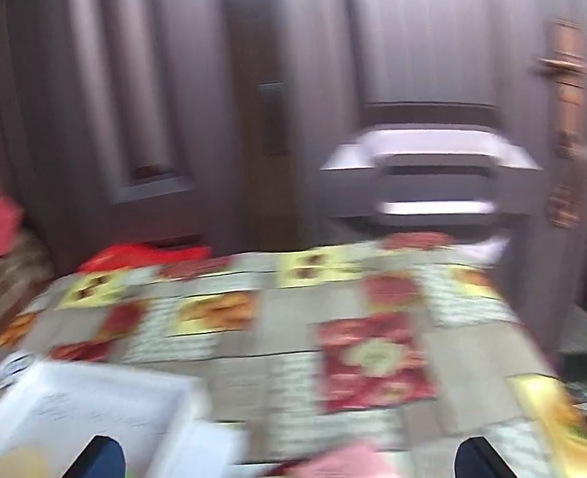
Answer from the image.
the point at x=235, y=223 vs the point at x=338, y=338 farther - the point at x=235, y=223
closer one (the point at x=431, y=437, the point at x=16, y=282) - the point at x=431, y=437
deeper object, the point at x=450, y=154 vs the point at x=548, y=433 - the point at x=450, y=154
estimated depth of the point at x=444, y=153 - 0.867 meters
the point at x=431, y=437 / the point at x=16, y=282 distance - 0.807 meters
